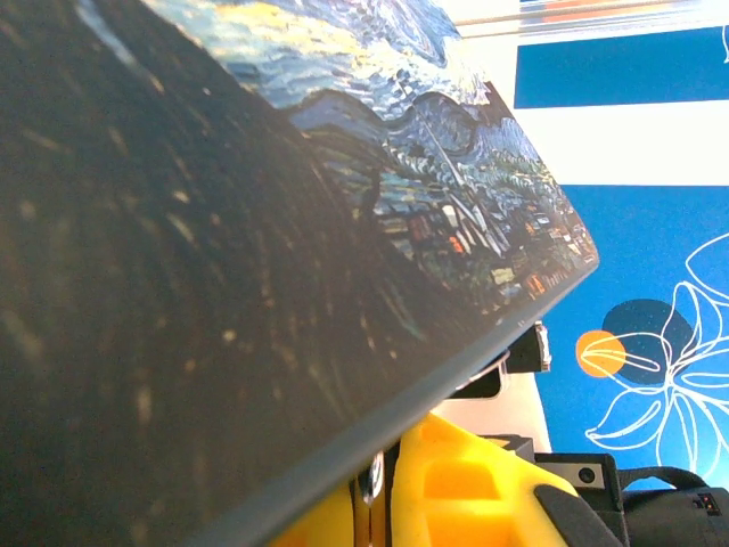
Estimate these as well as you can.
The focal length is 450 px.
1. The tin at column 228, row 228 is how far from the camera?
That's 51 millimeters.
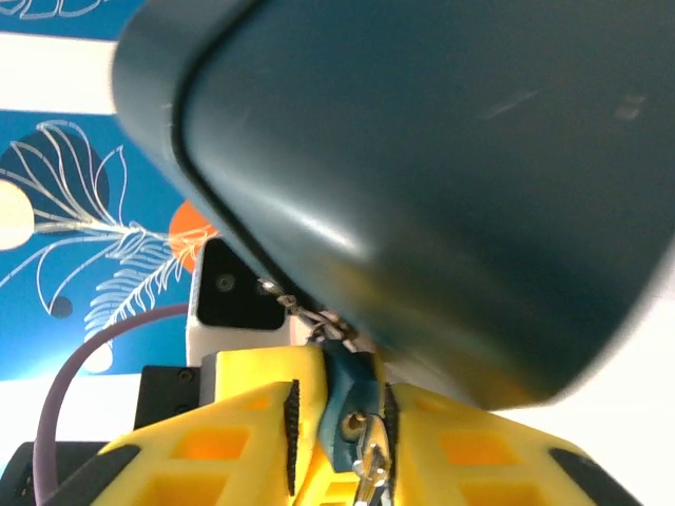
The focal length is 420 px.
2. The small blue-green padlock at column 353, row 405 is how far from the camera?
That's 99 millimeters.
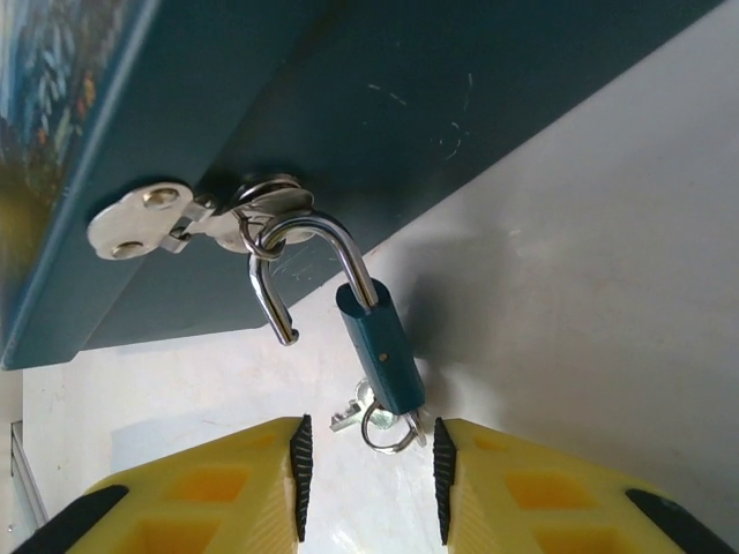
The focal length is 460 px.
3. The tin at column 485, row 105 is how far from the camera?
That's 78 millimeters.
